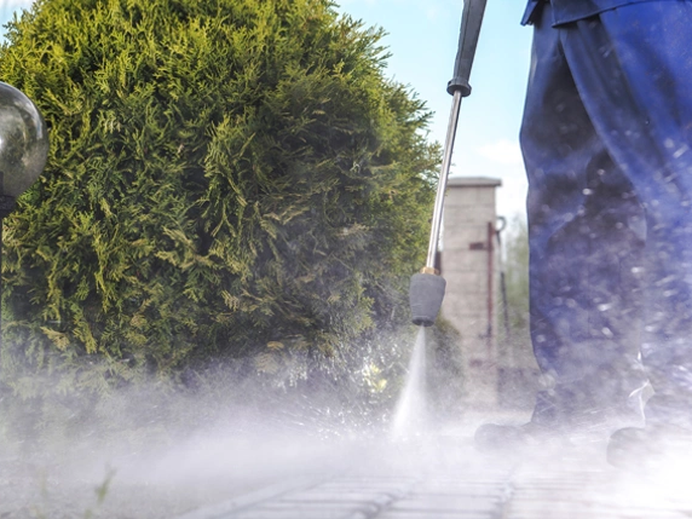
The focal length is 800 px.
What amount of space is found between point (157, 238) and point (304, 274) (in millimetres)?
550

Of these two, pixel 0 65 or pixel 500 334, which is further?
pixel 500 334

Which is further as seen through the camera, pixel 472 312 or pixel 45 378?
pixel 472 312

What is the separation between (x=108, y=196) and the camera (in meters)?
2.83

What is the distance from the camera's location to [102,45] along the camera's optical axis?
294 centimetres

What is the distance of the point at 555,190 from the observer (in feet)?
9.36

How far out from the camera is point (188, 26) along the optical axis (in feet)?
10.0

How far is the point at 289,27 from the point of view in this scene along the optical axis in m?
3.12

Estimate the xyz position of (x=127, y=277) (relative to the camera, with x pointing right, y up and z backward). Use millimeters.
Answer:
(-774, -64, -2796)

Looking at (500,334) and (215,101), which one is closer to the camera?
(215,101)

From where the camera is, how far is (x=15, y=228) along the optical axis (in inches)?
111

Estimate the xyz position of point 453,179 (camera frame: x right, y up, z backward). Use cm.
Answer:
(86, 65, -658)

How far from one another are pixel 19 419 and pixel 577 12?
2.39m

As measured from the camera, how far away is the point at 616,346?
2.80 metres

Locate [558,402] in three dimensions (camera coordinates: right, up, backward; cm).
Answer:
(71, -48, -277)

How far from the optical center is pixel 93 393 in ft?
9.22

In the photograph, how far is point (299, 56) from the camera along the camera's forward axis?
3.01 m

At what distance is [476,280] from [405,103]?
3.33 metres

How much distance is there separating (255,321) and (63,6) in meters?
1.48

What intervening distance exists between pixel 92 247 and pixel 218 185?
501mm

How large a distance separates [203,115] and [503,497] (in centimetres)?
167
